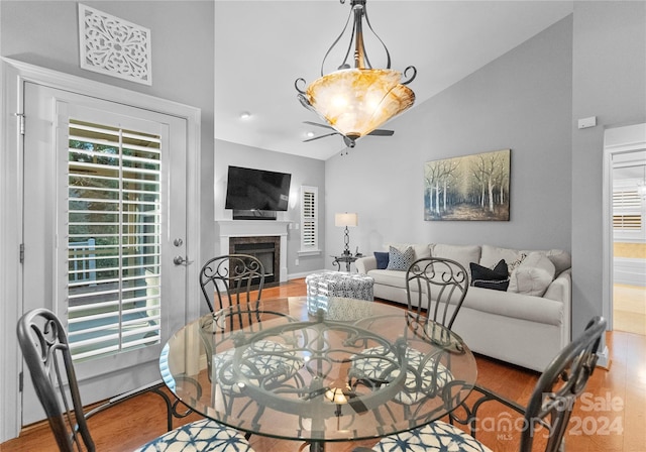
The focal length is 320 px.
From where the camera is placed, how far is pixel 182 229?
242 cm

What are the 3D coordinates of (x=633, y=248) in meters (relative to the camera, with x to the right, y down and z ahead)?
(4.57, 0.33, 4.65)

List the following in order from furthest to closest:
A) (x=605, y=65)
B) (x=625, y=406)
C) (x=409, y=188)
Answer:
(x=409, y=188) > (x=605, y=65) > (x=625, y=406)

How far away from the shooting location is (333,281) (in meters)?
4.35

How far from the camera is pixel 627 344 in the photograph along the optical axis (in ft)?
10.4

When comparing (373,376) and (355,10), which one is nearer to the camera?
(373,376)

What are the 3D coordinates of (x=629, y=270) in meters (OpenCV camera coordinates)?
(4.65, 0.68, 4.80)

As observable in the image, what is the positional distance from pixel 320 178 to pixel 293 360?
19.4 feet

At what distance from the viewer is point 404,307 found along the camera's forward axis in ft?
15.4

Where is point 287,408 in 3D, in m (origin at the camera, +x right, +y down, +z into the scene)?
(-0.12, 0.62, 1.08)

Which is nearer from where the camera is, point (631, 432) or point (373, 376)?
point (373, 376)

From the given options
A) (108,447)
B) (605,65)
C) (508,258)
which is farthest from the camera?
(508,258)

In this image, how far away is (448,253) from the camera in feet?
15.9

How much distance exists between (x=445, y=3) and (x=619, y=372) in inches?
151

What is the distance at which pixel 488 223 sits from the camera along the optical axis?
471cm

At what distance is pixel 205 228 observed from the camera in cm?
257

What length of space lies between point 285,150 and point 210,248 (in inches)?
162

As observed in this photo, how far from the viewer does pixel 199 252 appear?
252 centimetres

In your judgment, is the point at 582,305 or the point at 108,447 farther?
the point at 582,305

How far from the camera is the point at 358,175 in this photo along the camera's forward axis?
6570 millimetres

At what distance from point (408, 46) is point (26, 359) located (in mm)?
4532

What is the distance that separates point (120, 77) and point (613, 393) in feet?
13.5

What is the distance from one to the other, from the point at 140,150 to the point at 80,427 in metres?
1.77
